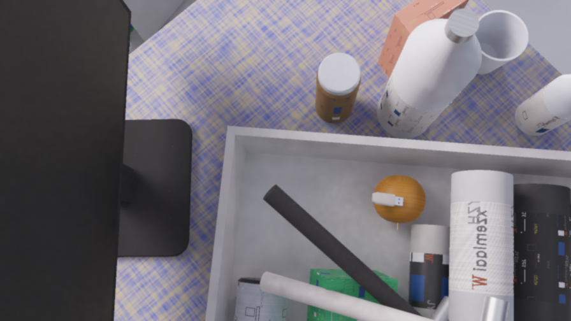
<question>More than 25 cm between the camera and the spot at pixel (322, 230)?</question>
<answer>Yes</answer>
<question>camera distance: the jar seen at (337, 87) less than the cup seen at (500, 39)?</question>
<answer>Yes</answer>
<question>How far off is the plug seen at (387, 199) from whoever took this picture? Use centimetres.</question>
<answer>Looks like 68.3 cm.</answer>
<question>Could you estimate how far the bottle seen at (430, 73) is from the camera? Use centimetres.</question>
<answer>It's roughly 54.8 cm from the lens.</answer>
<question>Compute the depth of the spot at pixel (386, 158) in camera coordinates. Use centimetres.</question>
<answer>I'd estimate 74.6 cm.</answer>
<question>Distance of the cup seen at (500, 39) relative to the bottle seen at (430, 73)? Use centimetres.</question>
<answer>About 30.8 cm apart.</answer>
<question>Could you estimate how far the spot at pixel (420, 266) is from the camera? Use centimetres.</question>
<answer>Its depth is about 69.6 cm.</answer>
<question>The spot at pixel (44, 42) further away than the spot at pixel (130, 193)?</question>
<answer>No</answer>
